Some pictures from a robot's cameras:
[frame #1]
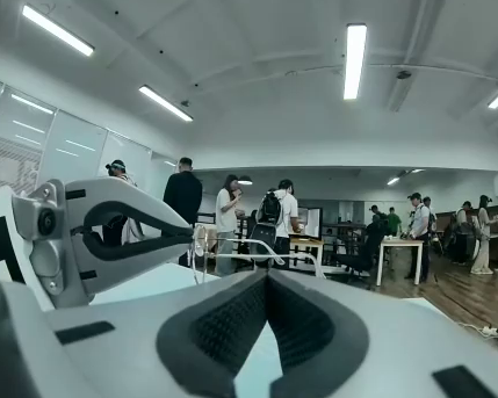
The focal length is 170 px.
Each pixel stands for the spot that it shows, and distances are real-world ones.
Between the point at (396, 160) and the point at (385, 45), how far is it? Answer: Approximately 6.9 ft
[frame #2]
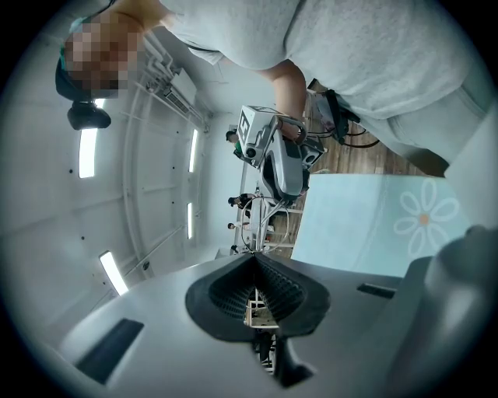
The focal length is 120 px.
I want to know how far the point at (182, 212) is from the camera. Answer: Approximately 13.4 ft
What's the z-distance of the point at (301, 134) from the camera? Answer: Approximately 0.5 ft
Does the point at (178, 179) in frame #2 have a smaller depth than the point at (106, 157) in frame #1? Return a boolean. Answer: False
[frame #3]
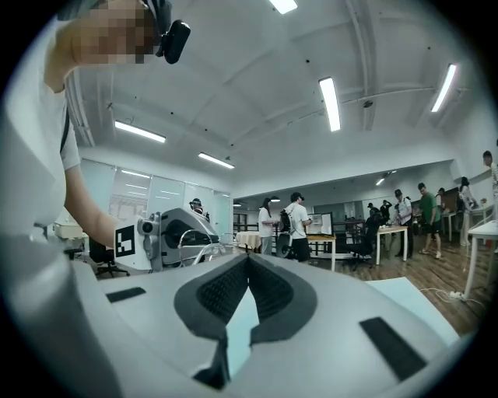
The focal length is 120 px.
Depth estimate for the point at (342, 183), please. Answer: Approximately 15.8 ft
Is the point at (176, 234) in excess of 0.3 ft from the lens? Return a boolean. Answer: True
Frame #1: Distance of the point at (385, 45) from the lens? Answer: Approximately 5.2 ft
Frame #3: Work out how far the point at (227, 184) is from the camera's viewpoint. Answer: Approximately 17.4 ft
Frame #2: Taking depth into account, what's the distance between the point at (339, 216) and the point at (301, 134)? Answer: Approximately 1.2 ft
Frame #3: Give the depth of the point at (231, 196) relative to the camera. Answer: Approximately 17.7 ft
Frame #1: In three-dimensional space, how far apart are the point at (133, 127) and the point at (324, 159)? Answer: Approximately 14.5 ft
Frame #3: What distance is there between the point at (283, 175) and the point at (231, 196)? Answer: Approximately 8.5 ft
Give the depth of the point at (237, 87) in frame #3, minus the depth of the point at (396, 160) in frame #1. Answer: -2.4 ft
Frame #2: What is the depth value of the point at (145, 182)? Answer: Approximately 7.8 ft
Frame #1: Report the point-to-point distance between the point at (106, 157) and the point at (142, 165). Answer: Approximately 3.0 ft
